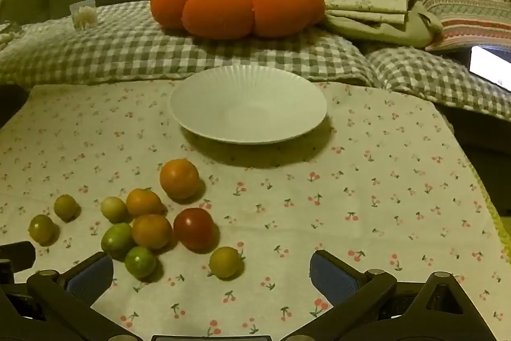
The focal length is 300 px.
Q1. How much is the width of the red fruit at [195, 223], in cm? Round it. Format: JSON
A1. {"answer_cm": 4}

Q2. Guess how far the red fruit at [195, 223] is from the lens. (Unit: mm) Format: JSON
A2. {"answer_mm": 266}

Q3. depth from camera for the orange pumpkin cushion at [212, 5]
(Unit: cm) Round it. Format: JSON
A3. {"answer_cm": 46}

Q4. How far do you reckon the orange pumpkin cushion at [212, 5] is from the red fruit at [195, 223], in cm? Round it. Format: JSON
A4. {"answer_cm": 39}

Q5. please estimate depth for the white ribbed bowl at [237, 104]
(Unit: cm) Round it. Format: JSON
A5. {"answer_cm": 44}

